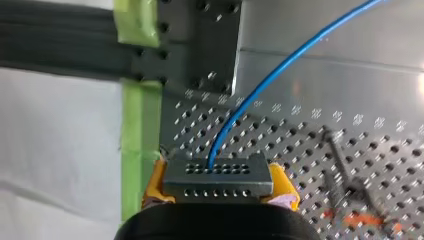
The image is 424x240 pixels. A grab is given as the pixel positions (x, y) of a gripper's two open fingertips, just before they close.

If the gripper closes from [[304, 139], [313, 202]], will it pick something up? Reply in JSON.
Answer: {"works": false, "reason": "misses"}

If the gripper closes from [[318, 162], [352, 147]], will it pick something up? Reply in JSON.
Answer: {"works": true}

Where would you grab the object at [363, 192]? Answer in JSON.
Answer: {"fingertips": [[321, 197], [372, 174]]}

